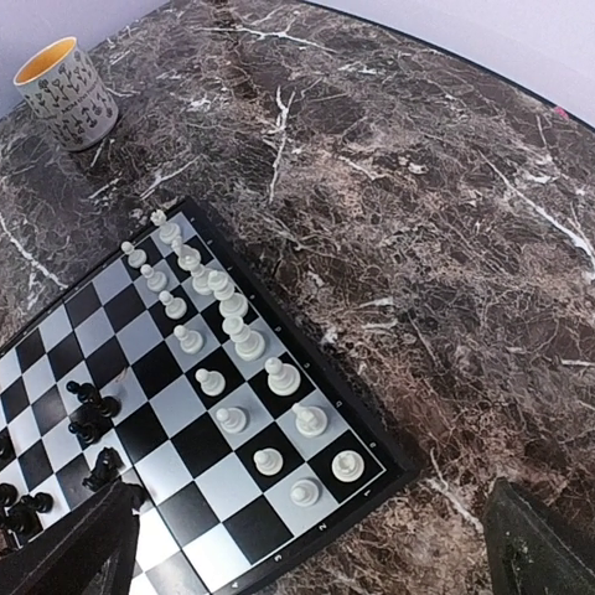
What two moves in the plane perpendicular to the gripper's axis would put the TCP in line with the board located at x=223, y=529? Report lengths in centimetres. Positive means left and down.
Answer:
[5.1, 13.0]
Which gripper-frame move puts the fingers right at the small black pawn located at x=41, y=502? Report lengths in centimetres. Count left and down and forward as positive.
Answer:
[18.9, 14.2, 8.6]
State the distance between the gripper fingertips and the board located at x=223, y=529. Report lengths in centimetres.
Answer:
16.0
